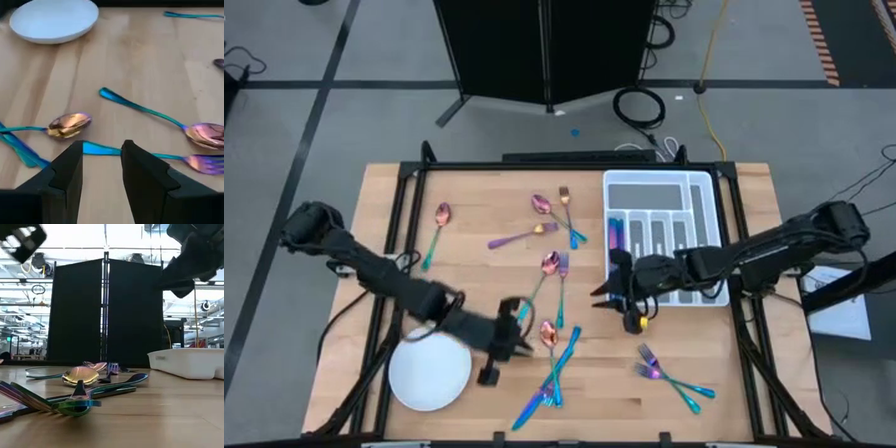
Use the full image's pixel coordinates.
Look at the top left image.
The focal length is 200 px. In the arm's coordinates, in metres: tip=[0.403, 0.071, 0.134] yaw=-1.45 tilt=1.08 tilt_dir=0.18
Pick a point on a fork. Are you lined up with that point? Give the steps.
Fork: pixel (219, 163)
Where the gripper would land if it went straight down: (107, 216)
Offset right in the picture ≈ 0.136 m
Offset up in the picture ≈ 0.054 m
Picture right, in the arm's axes = (cos(yaw), sin(yaw)) = (cos(-1.45), sin(-1.45)) = (0.121, -0.993)
Picture up, in the arm's axes = (-sin(yaw), cos(yaw)) = (0.993, 0.121)
Move = offset right × picture right + offset up × picture up = 0.136 × (0.121, -0.993) + 0.054 × (0.993, 0.121) = (0.070, -0.129) m
Goal = tip + move = (0.403, 0.071) + (0.070, -0.129) = (0.473, -0.058) m
Length of the move = √(0.070² + (-0.129)²) = 0.147 m
Lined up (within 0.02 m)? 0.147 ≥ 0.02, so no
